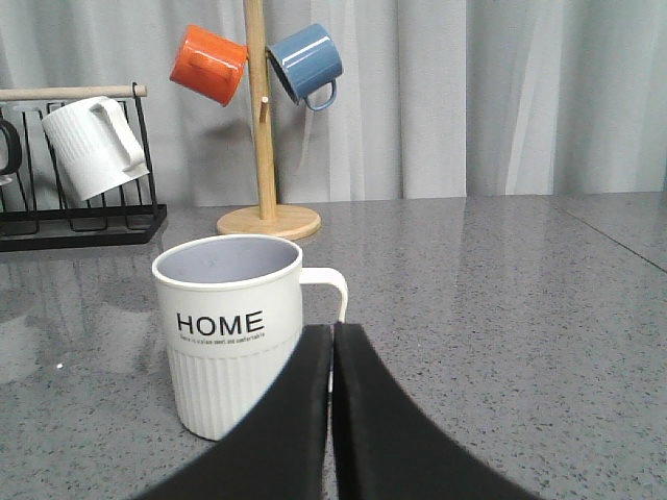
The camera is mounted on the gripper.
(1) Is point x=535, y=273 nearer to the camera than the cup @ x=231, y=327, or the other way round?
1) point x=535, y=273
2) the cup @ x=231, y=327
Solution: 2
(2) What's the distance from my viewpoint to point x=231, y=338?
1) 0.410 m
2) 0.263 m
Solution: 2
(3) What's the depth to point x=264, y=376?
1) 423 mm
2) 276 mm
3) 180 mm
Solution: 2
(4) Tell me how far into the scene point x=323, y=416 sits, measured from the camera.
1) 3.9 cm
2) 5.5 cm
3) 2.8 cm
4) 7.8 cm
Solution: 4
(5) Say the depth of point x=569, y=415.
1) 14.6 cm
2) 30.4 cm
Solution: 2
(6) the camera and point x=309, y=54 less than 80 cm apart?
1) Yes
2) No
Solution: 1
